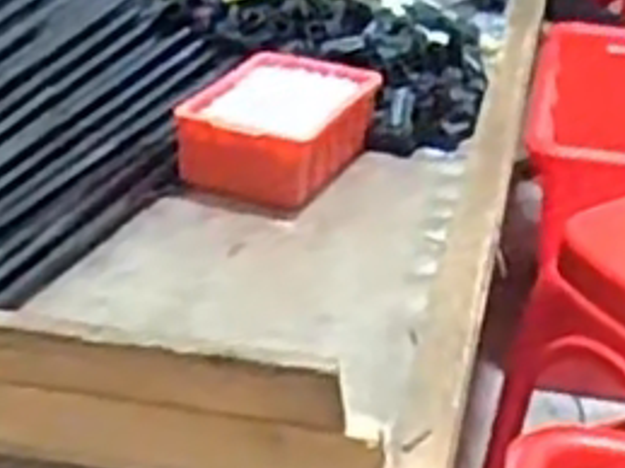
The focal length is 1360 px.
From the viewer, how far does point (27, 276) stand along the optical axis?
2.534ft

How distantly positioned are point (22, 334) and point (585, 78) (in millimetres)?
1519

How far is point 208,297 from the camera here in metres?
0.787

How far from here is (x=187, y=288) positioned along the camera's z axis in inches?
31.37

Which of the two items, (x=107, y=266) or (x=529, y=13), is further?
(x=529, y=13)

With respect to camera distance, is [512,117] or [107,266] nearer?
[107,266]

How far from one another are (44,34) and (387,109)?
0.252 metres

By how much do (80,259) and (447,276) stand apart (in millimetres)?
221

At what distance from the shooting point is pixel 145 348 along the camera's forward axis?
612mm

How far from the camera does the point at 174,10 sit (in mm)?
1074

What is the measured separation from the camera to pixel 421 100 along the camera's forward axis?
101.0 centimetres

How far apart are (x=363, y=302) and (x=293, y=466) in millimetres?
186

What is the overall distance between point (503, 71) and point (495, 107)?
85mm

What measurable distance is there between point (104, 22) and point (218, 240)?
0.800 ft

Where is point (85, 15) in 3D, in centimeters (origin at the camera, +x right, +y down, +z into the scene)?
(-16.7, -16.1, 101.1)

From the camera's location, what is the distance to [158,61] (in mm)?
1031

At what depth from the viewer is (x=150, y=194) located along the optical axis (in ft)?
2.970

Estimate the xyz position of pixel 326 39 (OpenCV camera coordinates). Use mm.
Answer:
(12, -157, 1110)

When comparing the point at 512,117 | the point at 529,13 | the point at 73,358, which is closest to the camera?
the point at 73,358

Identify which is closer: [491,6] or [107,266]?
[107,266]

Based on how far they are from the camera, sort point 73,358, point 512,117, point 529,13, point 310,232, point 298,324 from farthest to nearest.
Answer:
1. point 529,13
2. point 512,117
3. point 310,232
4. point 298,324
5. point 73,358

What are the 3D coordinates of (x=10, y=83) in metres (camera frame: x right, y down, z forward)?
(-0.202, -0.101, 0.915)

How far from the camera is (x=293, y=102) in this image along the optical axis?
0.929 metres
